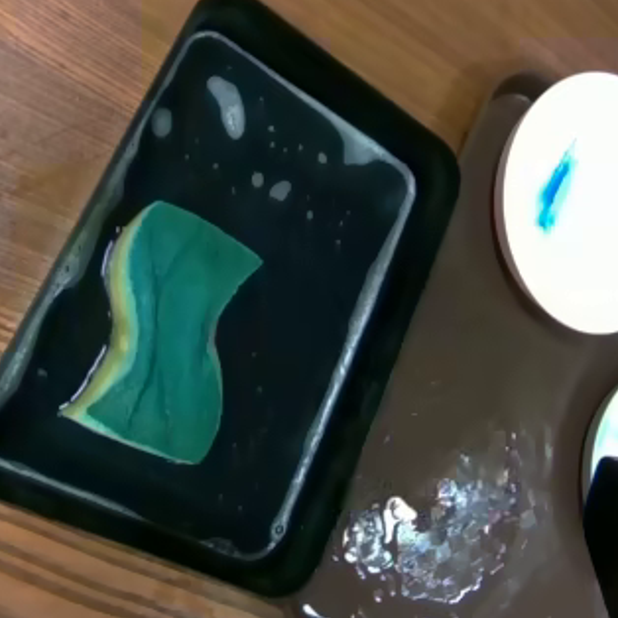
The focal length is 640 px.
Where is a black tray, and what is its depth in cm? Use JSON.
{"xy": [412, 266], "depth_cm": 39.7}
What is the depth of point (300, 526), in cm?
35.4
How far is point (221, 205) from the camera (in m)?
0.353
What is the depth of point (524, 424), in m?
0.440
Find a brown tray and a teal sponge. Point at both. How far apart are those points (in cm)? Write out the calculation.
Brown tray: at (465, 500), depth ≈ 41.3 cm
Teal sponge: at (164, 329), depth ≈ 32.9 cm
Gap in the image plane ≈ 21.7 cm
Depth gap = 41.3 - 32.9 = 8.4 cm
Total distance = √(gap in the image plane² + depth gap²) = √(21.7² + 8.4²) = 23.3 cm
